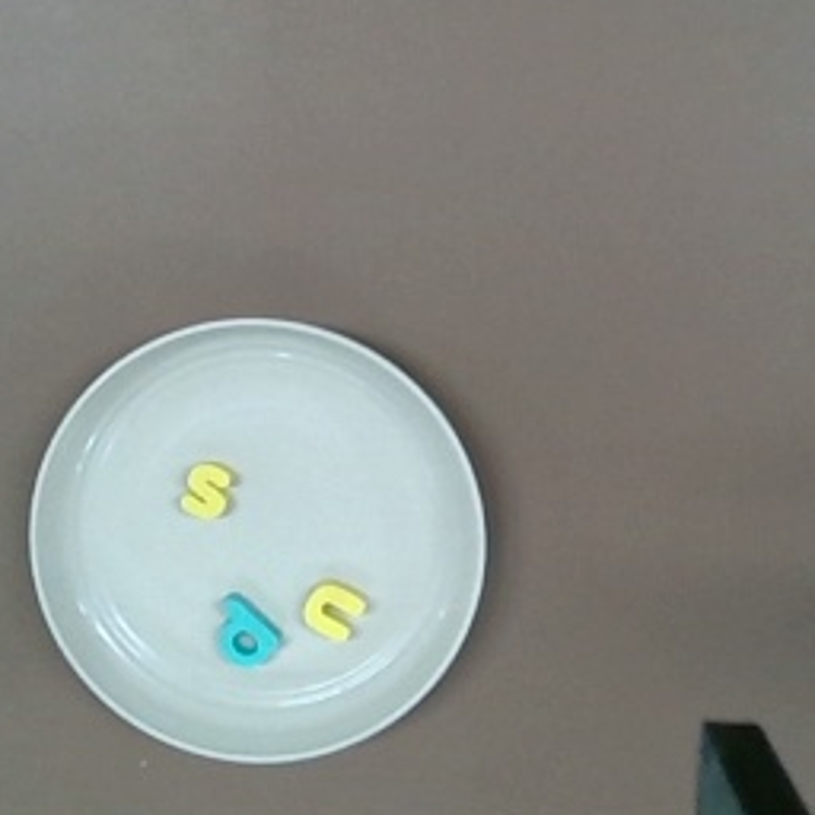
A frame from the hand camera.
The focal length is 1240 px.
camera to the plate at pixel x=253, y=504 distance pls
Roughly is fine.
55 cm
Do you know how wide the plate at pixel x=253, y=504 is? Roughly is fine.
20 cm
